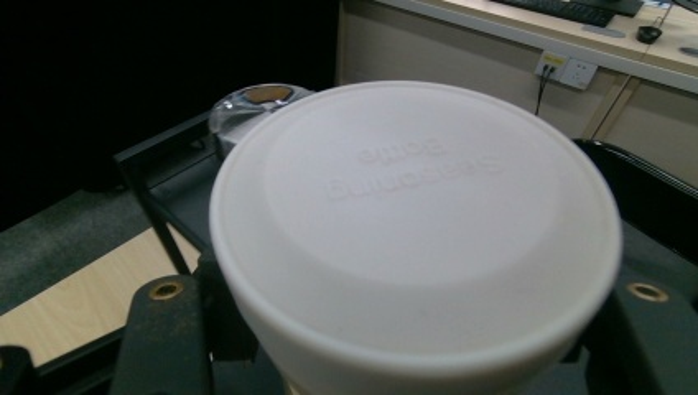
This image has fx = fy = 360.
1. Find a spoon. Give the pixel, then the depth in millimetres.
I don't see a spoon.
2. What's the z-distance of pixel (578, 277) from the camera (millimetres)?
Around 63mm.
